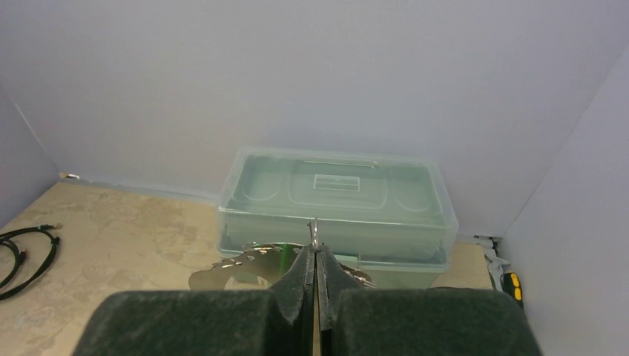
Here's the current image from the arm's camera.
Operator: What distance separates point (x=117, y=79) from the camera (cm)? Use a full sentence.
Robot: The range from the camera to point (x=117, y=79) is 66.6 centimetres.
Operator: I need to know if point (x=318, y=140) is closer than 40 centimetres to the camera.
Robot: No.
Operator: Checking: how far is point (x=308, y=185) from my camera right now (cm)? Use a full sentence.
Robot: Measured from the camera, point (x=308, y=185) is 57.5 centimetres away.
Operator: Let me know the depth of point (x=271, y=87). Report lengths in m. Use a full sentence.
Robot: The camera is separated from point (x=271, y=87) by 0.621 metres.
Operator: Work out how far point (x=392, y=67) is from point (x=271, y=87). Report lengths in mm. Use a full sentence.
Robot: The estimated distance from point (x=271, y=87) to point (x=392, y=67) is 230 millimetres.
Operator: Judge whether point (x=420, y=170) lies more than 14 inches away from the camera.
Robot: Yes.
